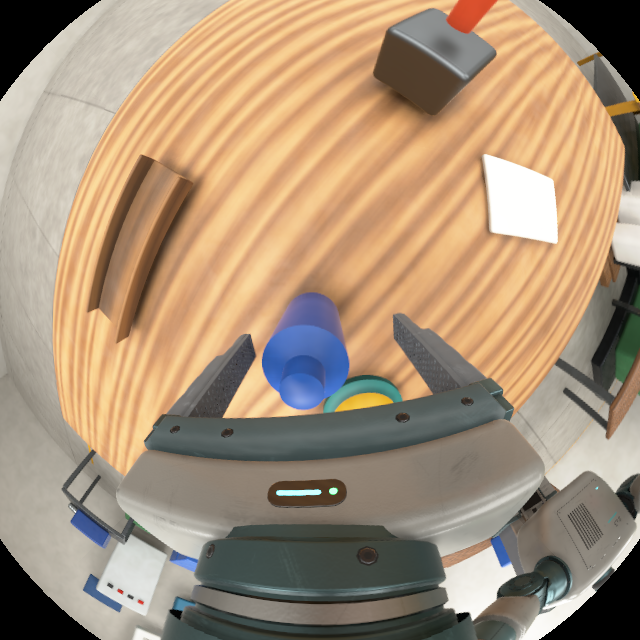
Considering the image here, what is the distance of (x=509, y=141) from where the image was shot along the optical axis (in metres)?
0.205

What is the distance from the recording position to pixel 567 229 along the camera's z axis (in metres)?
0.240

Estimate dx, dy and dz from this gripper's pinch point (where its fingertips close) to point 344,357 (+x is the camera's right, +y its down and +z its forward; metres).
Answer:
(0.017, 0.014, -0.031)

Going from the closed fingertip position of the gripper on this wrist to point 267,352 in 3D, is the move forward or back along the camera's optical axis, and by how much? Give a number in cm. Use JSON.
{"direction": "back", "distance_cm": 3.2}

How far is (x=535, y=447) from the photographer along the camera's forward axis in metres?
1.560

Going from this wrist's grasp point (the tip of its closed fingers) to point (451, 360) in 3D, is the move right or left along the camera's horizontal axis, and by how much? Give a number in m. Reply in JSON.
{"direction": "right", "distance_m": 0.068}

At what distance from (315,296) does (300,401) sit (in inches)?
5.75

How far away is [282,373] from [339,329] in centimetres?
6.9

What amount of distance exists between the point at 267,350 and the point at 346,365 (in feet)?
0.205

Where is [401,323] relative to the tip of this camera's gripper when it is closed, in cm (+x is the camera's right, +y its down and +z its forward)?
(6.2, -1.2, -3.1)

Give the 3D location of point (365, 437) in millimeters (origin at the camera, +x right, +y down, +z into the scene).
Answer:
(13, 34, 62)

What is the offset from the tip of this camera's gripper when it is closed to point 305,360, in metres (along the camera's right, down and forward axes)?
(-0.012, 0.013, -0.049)

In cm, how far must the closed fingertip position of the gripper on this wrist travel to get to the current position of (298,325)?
4.2

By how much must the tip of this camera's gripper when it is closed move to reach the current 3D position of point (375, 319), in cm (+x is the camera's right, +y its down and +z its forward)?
(7.0, -1.5, 9.2)

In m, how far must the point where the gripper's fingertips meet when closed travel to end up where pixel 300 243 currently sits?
0.127

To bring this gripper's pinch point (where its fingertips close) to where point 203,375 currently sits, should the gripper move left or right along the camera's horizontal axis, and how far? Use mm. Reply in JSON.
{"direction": "left", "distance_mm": 78}

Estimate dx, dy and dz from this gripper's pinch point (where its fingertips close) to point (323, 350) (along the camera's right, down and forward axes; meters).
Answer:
(0.000, 0.008, -0.038)

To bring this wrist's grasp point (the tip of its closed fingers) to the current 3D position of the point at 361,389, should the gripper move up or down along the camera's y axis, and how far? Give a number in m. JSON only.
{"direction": "down", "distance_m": 0.082}

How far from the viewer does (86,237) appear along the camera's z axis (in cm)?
25.7

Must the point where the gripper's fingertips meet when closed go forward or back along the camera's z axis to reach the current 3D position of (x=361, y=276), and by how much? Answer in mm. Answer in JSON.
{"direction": "forward", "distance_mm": 75}
